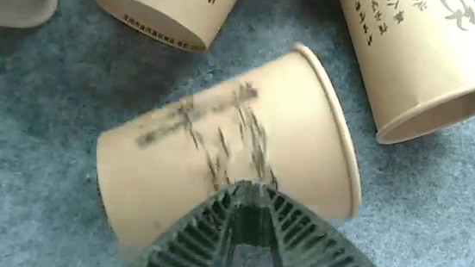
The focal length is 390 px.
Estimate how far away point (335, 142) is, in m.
0.14
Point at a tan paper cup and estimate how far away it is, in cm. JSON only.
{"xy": [269, 126], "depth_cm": 14.6}
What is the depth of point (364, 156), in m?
0.21
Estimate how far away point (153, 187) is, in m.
0.14
